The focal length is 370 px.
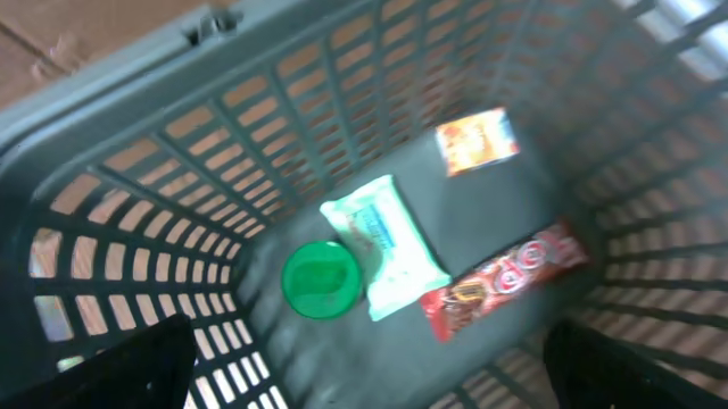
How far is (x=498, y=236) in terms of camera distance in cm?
39.0

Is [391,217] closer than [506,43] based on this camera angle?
No

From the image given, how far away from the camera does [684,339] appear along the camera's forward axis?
0.229m

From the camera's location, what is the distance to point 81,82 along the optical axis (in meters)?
0.162

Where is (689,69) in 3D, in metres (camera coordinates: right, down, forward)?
(0.207, -0.087, 0.235)

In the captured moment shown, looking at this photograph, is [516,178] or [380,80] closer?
[380,80]

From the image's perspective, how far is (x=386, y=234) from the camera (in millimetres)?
374

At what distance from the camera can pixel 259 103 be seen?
224mm

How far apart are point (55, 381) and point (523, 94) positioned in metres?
0.397

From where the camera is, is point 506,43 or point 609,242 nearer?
point 506,43

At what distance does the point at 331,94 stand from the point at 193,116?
9.3 cm

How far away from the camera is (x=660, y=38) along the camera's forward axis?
240mm

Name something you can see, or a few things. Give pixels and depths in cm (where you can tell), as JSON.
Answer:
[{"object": "grey mesh basket", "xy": [171, 148]}, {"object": "red wrapped bar", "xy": [507, 278], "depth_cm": 36.6}, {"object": "green round cap", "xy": [322, 280], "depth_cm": 30.5}, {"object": "small orange box", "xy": [476, 139], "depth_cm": 39.8}]

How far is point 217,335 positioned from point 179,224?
0.334 ft

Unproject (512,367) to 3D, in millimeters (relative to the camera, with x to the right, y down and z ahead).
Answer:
(127, 142, 320)

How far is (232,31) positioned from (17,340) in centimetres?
16.1

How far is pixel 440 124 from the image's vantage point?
405 mm

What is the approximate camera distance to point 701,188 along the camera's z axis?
264 millimetres
